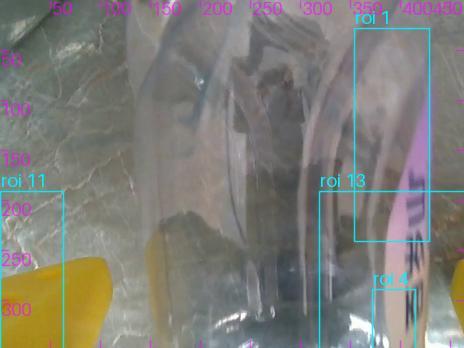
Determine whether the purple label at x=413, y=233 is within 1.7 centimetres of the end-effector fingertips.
No
